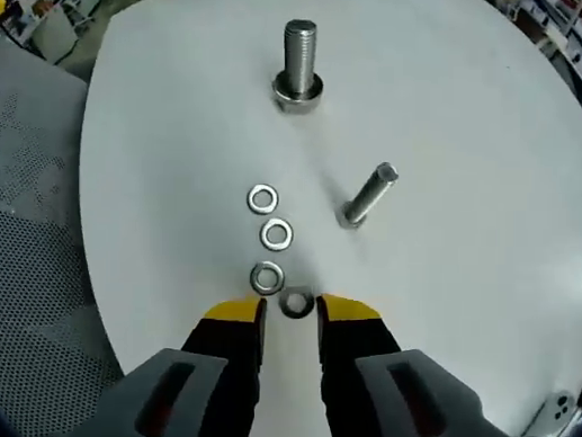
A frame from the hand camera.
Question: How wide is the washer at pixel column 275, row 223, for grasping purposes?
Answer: Something like 1.9 cm.

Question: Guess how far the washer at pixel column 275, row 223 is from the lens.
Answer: Close to 14.1 cm.

